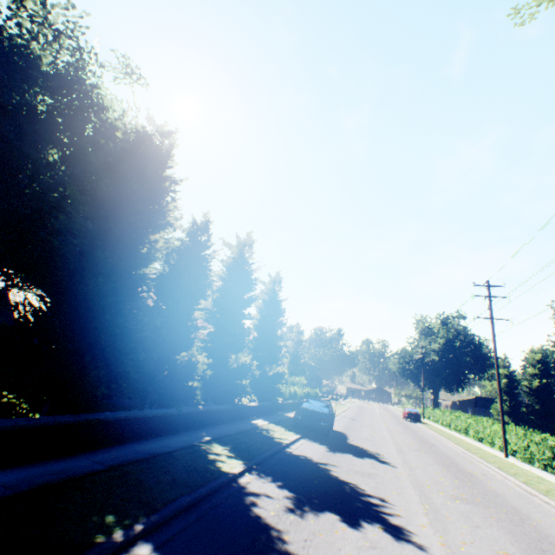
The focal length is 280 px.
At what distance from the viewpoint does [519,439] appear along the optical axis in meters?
17.3

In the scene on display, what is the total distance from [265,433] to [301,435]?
6.65 feet

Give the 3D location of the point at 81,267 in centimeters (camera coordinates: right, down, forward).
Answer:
(-549, -28, 779)

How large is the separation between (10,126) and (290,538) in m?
13.6

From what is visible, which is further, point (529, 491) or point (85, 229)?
point (529, 491)

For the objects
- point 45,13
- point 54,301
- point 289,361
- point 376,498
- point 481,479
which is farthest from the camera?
point 289,361

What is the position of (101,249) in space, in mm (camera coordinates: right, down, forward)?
(-5445, -870, 8562)

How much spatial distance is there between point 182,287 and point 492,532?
38.4ft

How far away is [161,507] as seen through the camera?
4.64 m

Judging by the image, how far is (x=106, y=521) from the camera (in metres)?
4.01

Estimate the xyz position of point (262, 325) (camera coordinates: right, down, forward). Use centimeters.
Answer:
(-121, 383, 2211)

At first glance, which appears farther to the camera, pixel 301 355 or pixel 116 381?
pixel 301 355

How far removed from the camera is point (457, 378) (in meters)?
61.5

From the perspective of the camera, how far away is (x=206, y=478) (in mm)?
6195

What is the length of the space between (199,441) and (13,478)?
16.8 feet

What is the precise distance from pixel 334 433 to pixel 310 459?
7.46 meters

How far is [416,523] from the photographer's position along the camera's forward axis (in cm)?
597

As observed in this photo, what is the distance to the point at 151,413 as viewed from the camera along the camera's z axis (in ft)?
28.7

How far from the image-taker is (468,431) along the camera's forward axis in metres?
25.5

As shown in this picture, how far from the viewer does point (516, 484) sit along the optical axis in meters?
11.3

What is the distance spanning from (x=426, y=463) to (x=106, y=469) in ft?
41.6

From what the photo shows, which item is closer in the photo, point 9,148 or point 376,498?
point 376,498

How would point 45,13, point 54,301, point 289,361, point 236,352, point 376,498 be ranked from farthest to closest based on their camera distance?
point 289,361 → point 236,352 → point 45,13 → point 54,301 → point 376,498
